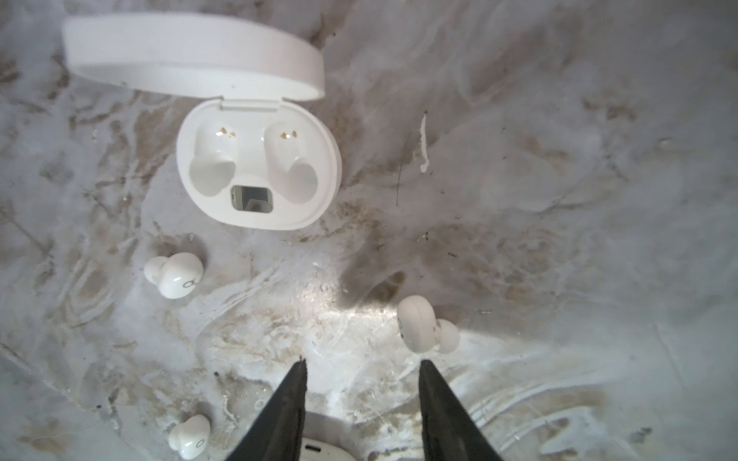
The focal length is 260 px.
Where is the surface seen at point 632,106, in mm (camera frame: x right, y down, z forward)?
(84, -35, 80)

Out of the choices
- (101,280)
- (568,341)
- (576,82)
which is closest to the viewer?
(576,82)

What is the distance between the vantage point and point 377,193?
101 millimetres

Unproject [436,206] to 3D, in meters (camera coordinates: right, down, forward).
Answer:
(0.028, -0.008, 0.098)

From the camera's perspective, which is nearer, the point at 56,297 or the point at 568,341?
the point at 568,341

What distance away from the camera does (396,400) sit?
12.5 centimetres

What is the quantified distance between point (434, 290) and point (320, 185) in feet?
0.202

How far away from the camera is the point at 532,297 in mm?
101

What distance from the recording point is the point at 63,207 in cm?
13.0

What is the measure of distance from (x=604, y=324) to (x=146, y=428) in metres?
0.256

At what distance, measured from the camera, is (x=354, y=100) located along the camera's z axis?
0.307 feet

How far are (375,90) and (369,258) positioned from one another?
0.198 ft

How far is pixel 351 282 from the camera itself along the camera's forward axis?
0.371 feet

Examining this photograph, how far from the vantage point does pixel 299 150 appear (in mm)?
85

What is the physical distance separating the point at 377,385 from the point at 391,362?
15 mm

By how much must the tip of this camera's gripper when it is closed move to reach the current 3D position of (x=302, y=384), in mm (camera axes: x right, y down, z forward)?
(-19, -2, -8)

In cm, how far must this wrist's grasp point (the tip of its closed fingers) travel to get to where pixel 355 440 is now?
6.9

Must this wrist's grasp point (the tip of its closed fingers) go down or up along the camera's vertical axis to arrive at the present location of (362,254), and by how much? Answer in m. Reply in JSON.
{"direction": "up", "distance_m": 0.040}

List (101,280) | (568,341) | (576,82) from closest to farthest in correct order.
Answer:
(576,82) → (568,341) → (101,280)

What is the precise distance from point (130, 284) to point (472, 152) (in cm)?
17.5

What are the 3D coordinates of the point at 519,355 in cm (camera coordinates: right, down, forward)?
(6.6, 5.0, 10.8)

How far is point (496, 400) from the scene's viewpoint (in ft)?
0.380

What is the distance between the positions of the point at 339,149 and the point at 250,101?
0.033m

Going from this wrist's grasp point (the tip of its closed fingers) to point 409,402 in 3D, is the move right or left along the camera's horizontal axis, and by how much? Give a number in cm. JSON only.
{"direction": "right", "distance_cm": 2.3}

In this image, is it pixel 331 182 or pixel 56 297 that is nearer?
pixel 331 182

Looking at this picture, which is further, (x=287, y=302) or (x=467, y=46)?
(x=287, y=302)

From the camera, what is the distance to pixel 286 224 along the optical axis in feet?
0.300
